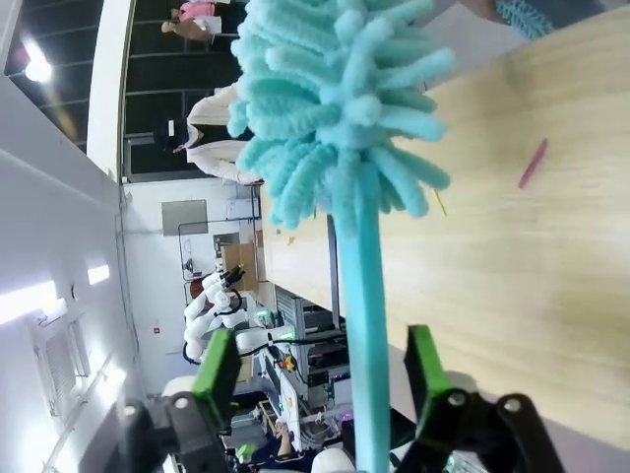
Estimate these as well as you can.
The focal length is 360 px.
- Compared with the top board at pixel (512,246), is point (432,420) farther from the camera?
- no
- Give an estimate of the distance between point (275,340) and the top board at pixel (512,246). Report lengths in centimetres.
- around 223.3 centimetres
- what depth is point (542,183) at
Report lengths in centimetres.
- around 15.3 centimetres
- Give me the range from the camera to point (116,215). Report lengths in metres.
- around 5.116 metres
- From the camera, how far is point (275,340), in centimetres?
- around 228.4 centimetres
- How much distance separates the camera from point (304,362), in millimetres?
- around 2254 millimetres
